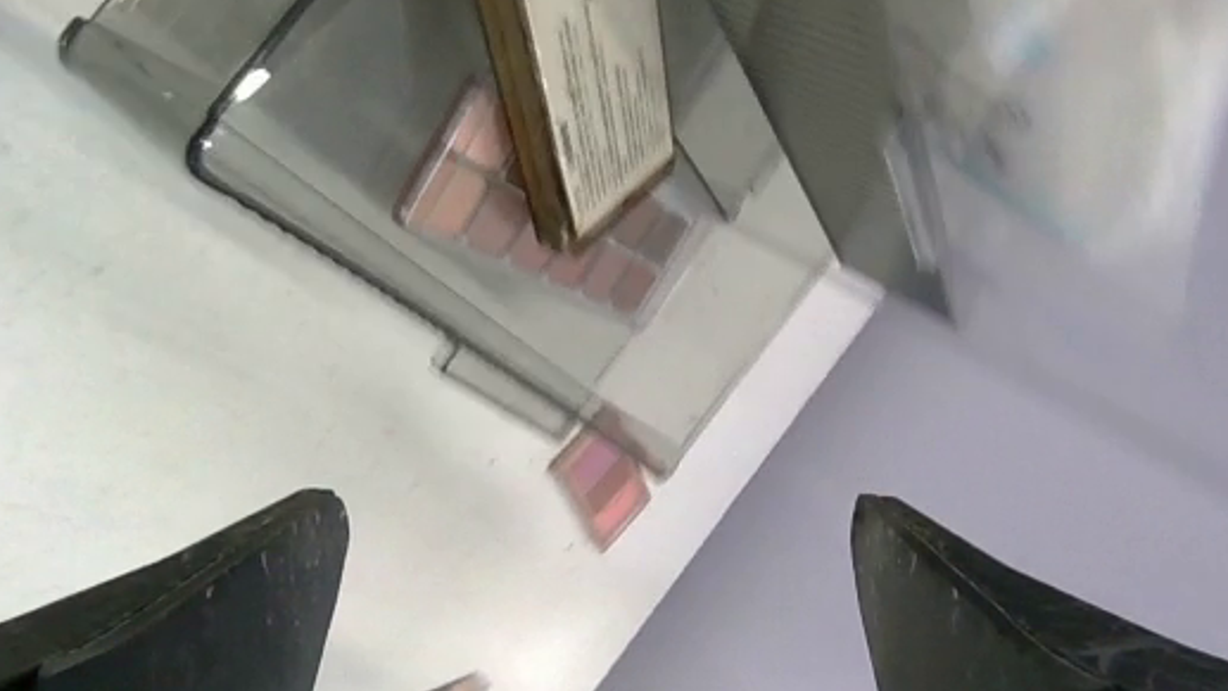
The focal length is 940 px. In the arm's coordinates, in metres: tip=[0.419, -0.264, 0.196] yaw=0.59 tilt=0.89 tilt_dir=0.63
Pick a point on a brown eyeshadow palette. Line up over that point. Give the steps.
Brown eyeshadow palette: pixel (469, 205)
Spot straight below the gripper: (48, 137)
Offset right in the picture ≈ 0.072 m
Offset up in the picture ≈ -0.031 m
Picture right, in the arm's axes = (cos(yaw), sin(yaw)) = (cos(0.59), sin(0.59)) = (0.831, 0.556)
Picture up, in the arm's axes = (-sin(yaw), cos(yaw)) = (-0.556, 0.831)
Move = offset right * picture right + offset up * picture up = 0.072 * (0.831, 0.556) + (-0.031) * (-0.556, 0.831) = (0.077, 0.014) m
Goal = tip + move = (0.419, -0.264) + (0.077, 0.014) = (0.496, -0.250) m
Distance to move = sqrt(0.077^2 + 0.014^2) = 0.078 m
Lined up before moving (within 0.02 m)? 0.078 >= 0.02, so no
